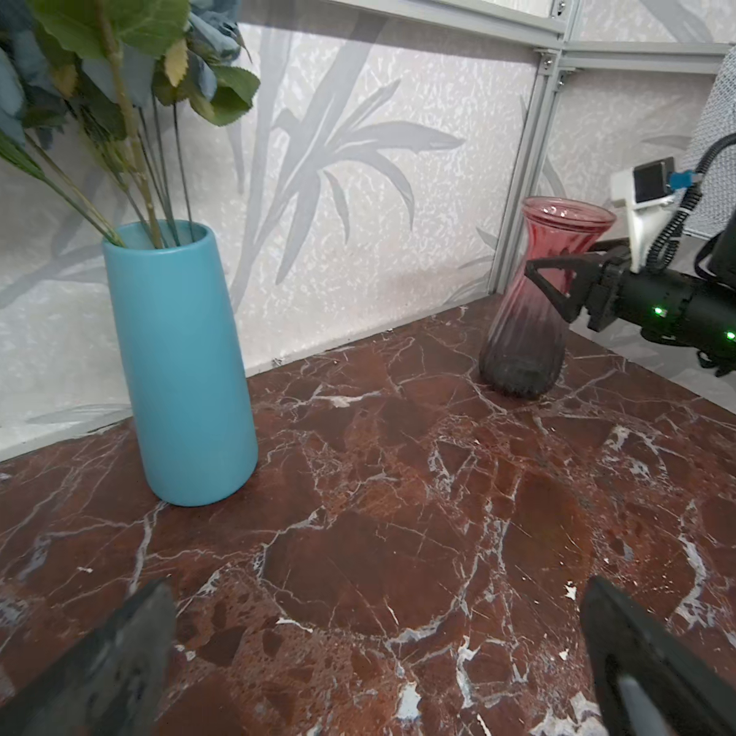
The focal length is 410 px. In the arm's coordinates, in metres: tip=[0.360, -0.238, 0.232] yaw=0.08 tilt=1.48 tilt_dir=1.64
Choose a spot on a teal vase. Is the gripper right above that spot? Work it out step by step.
Teal vase: at (167, 287)
Where the gripper would land: below the image
Error right in the image ~ -0.132 m
Error up in the image ~ 0.205 m
Image right, in the arm's axes = (cos(yaw), sin(yaw)) = (cos(0.08), sin(0.08)) = (0.997, 0.080)
Image up, in the arm's axes = (-sin(yaw), cos(yaw)) = (-0.080, 0.997)
Move = error right * image right + error up * image up = -0.132 * (0.997, 0.080) + 0.205 * (-0.080, 0.997) = (-0.148, 0.194) m
Goal = tip + move = (0.360, -0.238) + (-0.148, 0.194) = (0.212, -0.044) m
Distance to move = sqrt((-0.148)**2 + 0.194**2) = 0.244 m
Lined up (within 0.02 m)? 0.244 >= 0.02, so no
